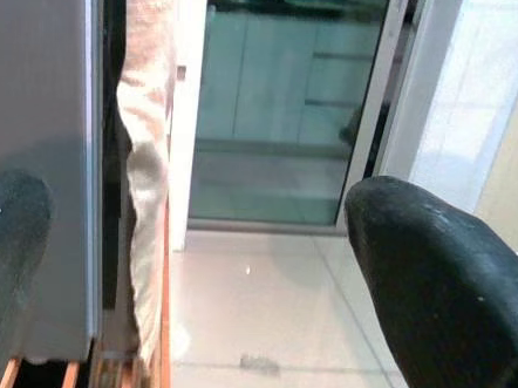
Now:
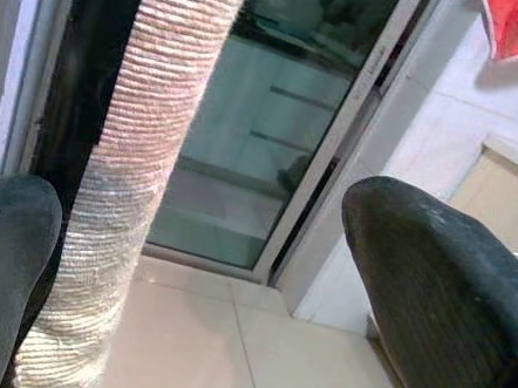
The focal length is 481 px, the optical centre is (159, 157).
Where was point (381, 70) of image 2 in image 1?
[408, 2]
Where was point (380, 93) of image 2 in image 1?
[413, 23]
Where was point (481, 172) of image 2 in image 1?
out of view
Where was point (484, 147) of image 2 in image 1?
out of view
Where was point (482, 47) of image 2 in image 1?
out of view
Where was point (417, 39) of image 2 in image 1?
out of view
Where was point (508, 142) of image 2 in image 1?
out of view
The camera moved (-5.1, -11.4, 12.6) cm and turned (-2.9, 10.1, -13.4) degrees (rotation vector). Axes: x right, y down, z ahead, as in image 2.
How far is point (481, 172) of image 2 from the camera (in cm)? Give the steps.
Same point in image 1: out of view, so can't triangulate
Depth by eye ≈ 121.9 cm
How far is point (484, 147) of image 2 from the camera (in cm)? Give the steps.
Same point in image 1: out of view, so can't triangulate
Depth by eye ≈ 120.9 cm
